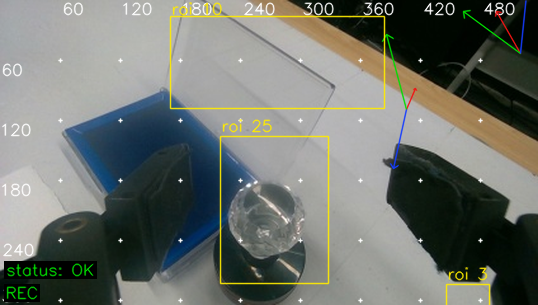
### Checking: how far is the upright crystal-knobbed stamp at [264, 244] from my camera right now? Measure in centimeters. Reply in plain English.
Estimated at 11.6 centimetres.

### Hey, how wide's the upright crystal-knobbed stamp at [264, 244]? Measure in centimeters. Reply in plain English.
Best guess: 3.2 centimetres.

